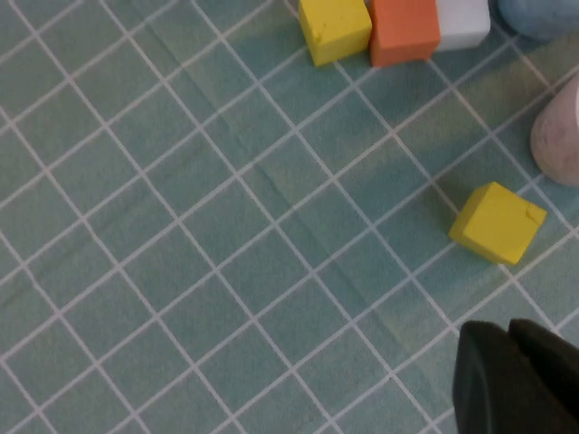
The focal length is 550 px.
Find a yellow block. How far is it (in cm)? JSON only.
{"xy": [498, 221], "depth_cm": 33.4}
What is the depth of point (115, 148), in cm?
39.6
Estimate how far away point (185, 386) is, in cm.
36.9
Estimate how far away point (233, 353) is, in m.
0.370
